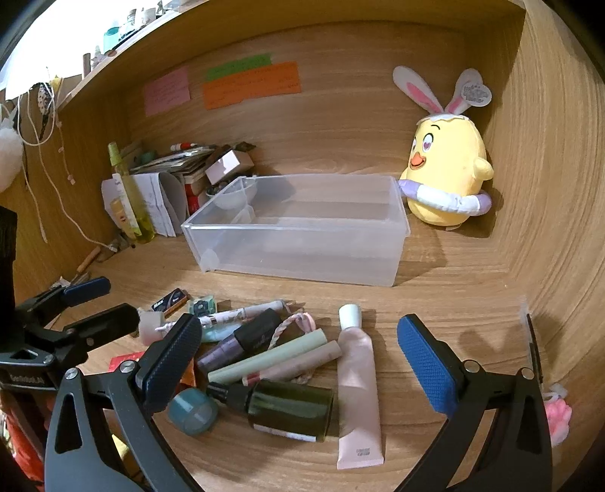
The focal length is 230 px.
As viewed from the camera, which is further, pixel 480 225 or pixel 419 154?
pixel 480 225

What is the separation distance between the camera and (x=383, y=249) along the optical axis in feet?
0.72

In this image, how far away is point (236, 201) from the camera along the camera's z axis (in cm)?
37.7

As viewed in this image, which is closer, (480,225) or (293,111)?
(480,225)

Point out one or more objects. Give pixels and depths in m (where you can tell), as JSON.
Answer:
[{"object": "clear plastic bin", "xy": [303, 242]}, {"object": "pink tube", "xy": [357, 382], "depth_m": 0.157}, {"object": "dark green bottle", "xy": [291, 409], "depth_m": 0.123}]

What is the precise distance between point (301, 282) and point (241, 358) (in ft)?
0.38

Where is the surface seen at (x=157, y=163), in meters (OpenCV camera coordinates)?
(-0.276, -0.173, 0.376)

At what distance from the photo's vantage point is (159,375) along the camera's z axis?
63mm

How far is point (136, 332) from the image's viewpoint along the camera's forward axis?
22.7 cm

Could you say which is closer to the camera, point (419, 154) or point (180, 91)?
point (419, 154)

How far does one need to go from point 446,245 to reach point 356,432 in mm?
277

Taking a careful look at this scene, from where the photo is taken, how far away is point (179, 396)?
138 millimetres

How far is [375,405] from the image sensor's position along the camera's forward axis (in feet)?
0.46

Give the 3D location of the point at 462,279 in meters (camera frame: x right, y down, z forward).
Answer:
(0.202, 0.034, 0.234)

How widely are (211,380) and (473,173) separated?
1.230 feet

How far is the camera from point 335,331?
213 mm

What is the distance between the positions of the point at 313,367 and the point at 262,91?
0.45 m

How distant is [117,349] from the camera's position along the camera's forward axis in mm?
205
